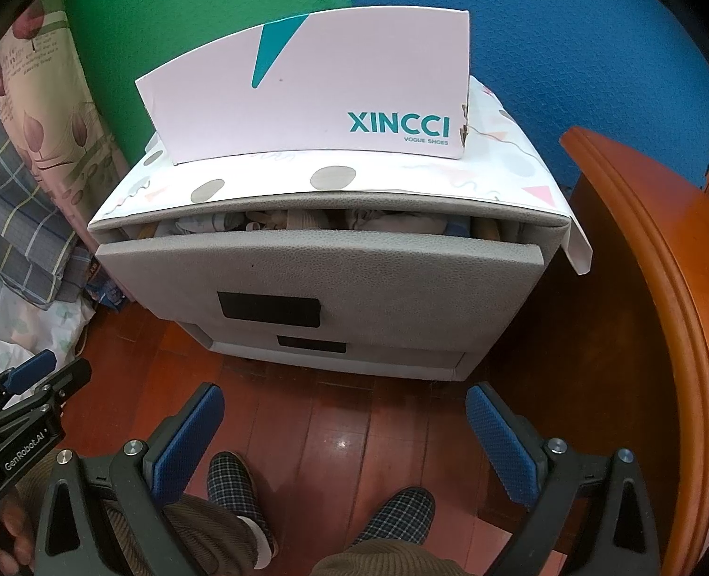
the pink XINCCI shoe box at (309, 90) vs pixel (293, 326) nearer: the pink XINCCI shoe box at (309, 90)
pixel (416, 274) vs pixel (144, 144) nearer: pixel (416, 274)
pixel (430, 468) vs pixel (493, 306) nearer: pixel (493, 306)
pixel (303, 374) vs pixel (276, 306) nearer: pixel (276, 306)
true distance pixel (144, 144) to the pink XINCCI shoe box at (309, 90): 27.4 inches
